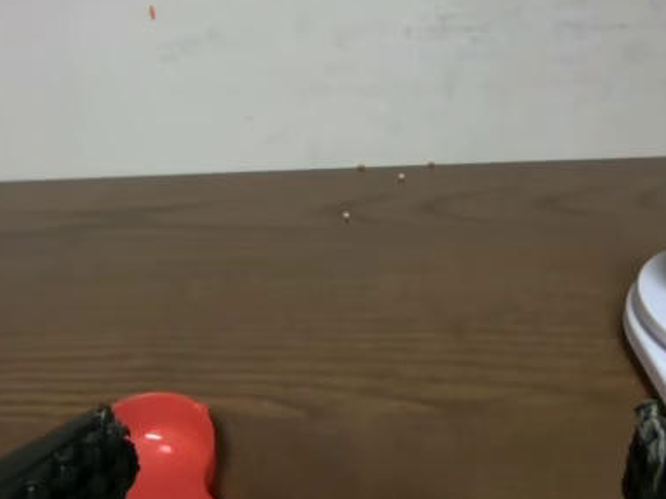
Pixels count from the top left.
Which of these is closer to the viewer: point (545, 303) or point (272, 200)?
Point (545, 303) is closer to the camera.
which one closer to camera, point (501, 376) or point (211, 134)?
Point (501, 376) is nearer the lens.
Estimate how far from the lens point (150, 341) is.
It's about 391 mm away.
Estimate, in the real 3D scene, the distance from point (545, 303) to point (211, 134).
Just about 389 mm.
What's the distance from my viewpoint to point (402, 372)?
It's 342 mm away.
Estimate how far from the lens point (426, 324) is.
381 mm or so.
